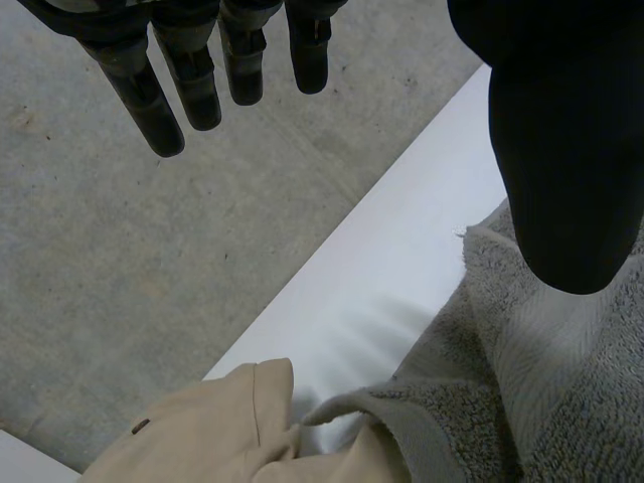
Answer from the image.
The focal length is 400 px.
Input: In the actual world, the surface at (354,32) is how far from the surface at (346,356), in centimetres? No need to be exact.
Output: ~52 centimetres
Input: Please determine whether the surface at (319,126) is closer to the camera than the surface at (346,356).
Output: no
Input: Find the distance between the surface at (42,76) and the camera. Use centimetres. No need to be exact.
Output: ~50 centimetres
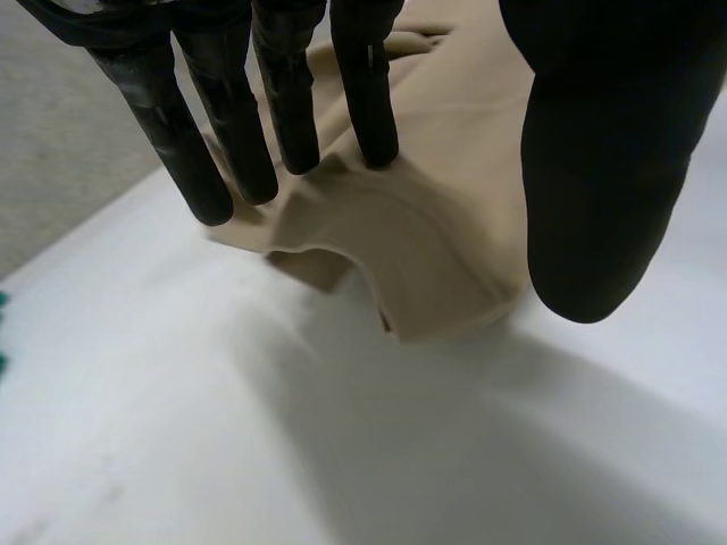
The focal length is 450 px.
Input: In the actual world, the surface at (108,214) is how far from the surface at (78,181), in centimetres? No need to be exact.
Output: ~9 centimetres
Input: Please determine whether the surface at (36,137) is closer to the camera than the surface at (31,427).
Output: no
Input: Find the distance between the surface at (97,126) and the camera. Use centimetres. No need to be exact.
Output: ~64 centimetres
